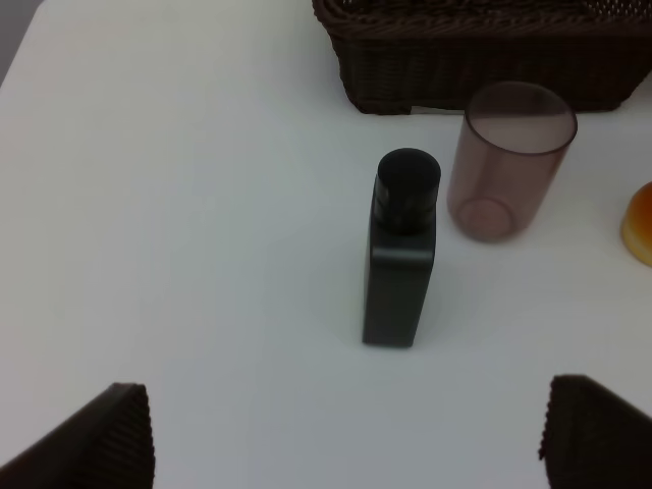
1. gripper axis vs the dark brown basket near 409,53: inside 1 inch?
no
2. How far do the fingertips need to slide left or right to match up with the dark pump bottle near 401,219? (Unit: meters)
right by 0.033 meters
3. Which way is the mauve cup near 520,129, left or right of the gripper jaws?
right
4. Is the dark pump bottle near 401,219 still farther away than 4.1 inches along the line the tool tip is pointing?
yes
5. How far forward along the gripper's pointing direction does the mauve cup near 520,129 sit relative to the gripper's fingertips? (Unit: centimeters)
29.5 centimeters
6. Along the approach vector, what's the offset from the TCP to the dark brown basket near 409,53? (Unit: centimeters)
36.2 centimeters
